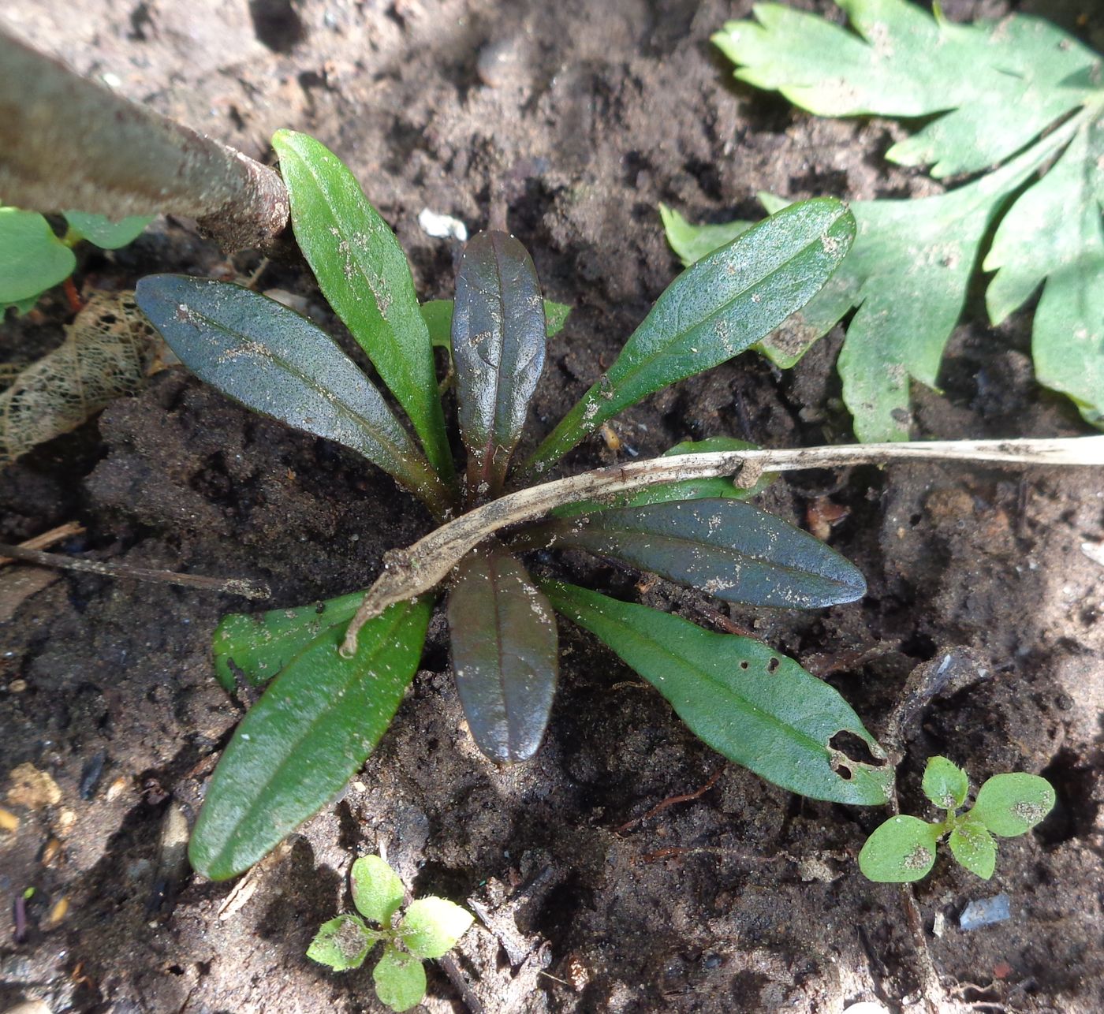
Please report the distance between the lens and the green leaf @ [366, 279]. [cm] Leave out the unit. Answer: 12.5
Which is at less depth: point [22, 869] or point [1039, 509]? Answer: point [22, 869]
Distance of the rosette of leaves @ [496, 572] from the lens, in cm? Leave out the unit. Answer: 12.2
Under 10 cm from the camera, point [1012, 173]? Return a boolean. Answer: false
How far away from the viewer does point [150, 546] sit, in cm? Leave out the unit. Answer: 13.0
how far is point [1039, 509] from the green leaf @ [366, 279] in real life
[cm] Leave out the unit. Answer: 10.7
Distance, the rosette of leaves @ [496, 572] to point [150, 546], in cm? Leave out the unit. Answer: 5.0
